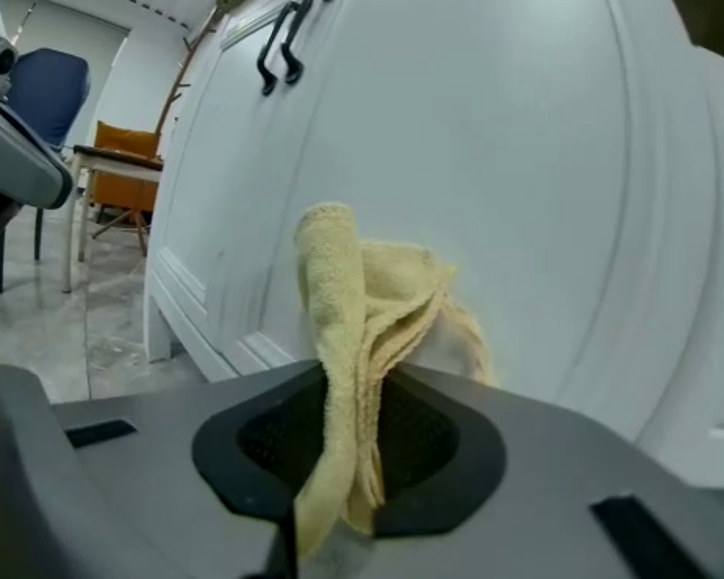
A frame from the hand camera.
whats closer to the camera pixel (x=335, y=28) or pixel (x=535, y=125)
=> pixel (x=535, y=125)
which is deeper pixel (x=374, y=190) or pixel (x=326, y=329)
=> pixel (x=374, y=190)
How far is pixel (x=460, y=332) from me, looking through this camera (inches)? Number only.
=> 4.7
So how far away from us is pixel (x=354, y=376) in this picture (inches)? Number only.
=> 3.8
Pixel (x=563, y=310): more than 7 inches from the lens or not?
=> no
